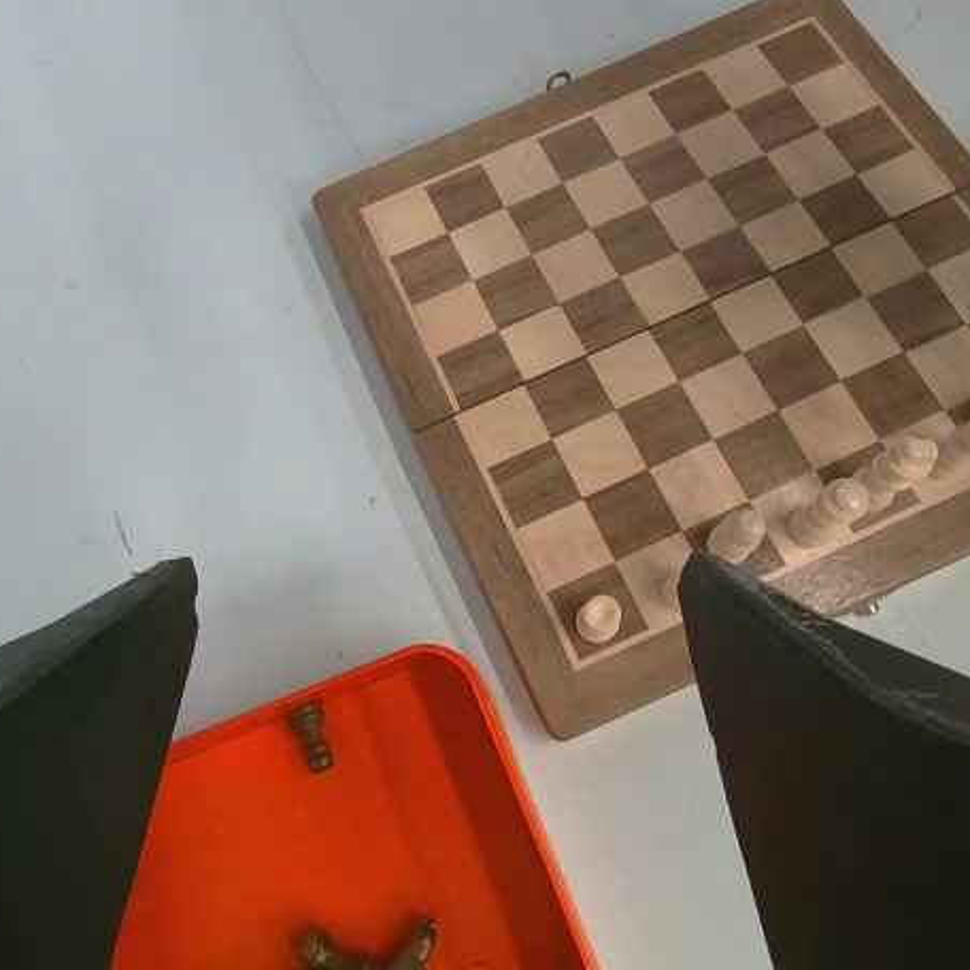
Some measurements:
Query: left shift needed to align gripper with the red tray at <403, 800>?
Result: Yes.
Query: gripper pushed 7 centimetres where it points... still short of the red tray at <403, 800>?
Result: No.
Query: Relative to my fingertips, how far to the side is the board at <413, 375> (cm)?
Result: left: 1.5
Query: How far is the board at <413, 375> beyond where the jaws currently end, along the gripper axis (cm)?
Result: 19.0
